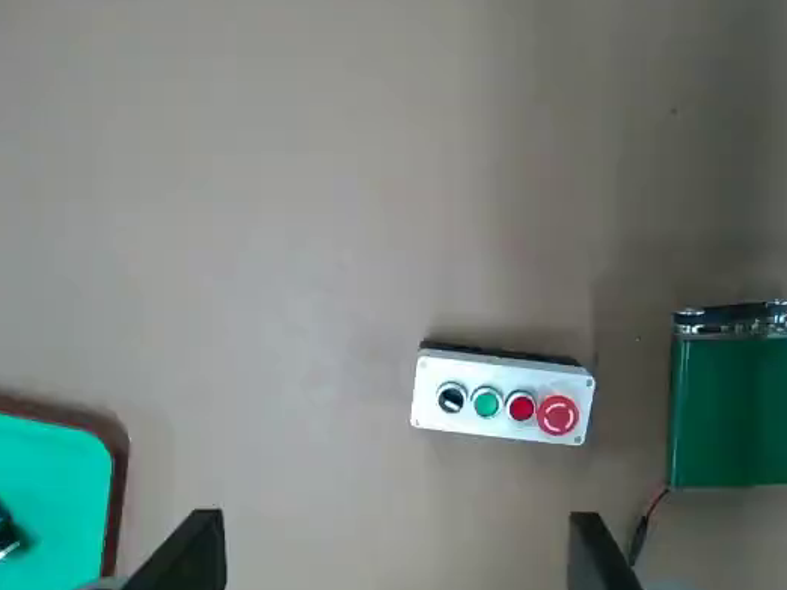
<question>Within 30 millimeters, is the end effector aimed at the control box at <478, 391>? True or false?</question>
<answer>False.</answer>
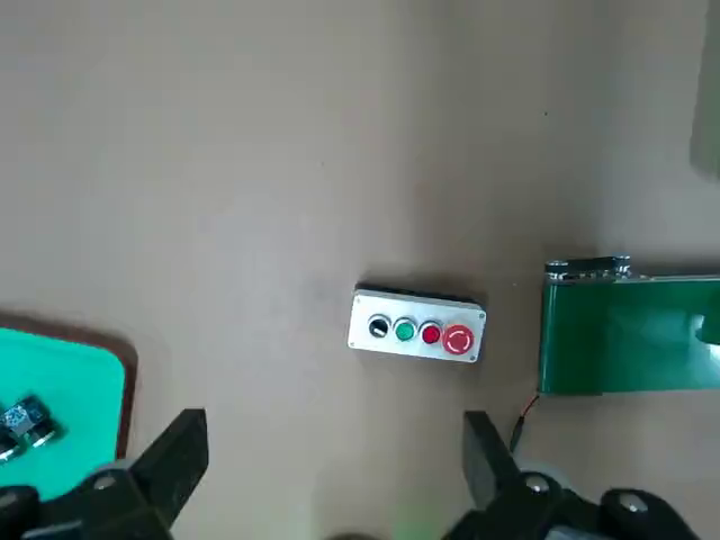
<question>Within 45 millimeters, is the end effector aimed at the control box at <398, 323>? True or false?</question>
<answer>False.</answer>
